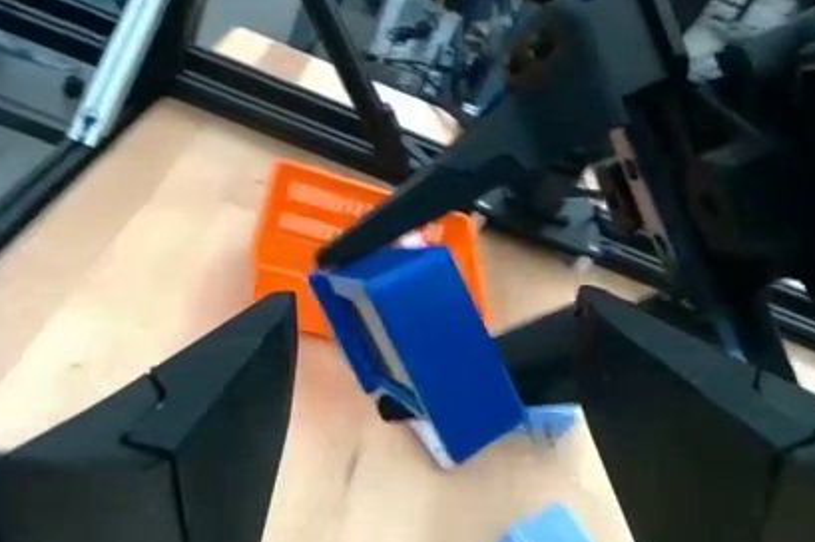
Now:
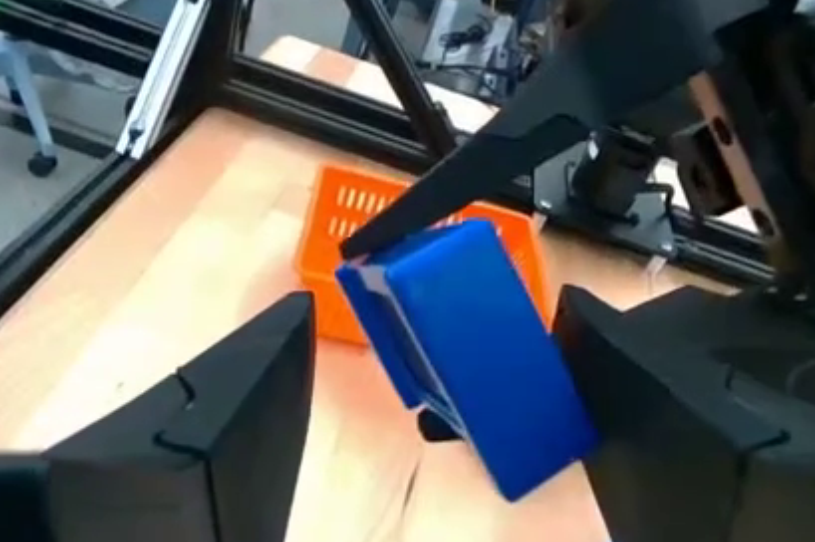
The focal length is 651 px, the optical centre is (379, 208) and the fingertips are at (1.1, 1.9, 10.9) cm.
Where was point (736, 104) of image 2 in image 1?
[642, 149]
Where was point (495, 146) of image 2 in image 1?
[448, 177]
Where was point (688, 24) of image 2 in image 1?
[604, 91]
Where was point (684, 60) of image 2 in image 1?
[602, 118]
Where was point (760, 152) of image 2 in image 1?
[658, 189]
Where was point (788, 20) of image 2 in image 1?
[682, 87]
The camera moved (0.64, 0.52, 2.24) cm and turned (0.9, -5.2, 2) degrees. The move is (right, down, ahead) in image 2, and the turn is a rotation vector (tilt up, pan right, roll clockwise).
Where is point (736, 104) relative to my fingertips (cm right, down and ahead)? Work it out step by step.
Same point in image 1: (642, 149)
Lens distortion: small
Corrected for the turn = (642, 149) rotated by (-0.9, 5.2, -2) degrees = (711, 146)
Disparity in y = 146 − 104 = 42 px
Pixels from centre = 146 − 208 = -62 px
Depth = (focal length × move down − pixels from centre × move ahead) ÷ disparity = (651 × 0.52 − (-62) × 2.24) ÷ 42 = (338.52 − (-138.88)) ÷ 42 = 477.4 ÷ 42 = 11.4 cm
Right of the camera = (x − centre x) × depth ÷ focal length = (736 − 379) × 11.4 ÷ 651 = 6.3 cm
Down from the camera = (y − centre y) × depth ÷ focal length = (104 − 208) × 11.4 ÷ 651 = -1.8 cm
Offset = (right, down, depth) − fingertips = (6.3, -1.8, 11.4) − (1.1, 1.9, 10.9) = (5.2, -3.7, 0.5) cm
Would the fingertips close on that exact spot? no
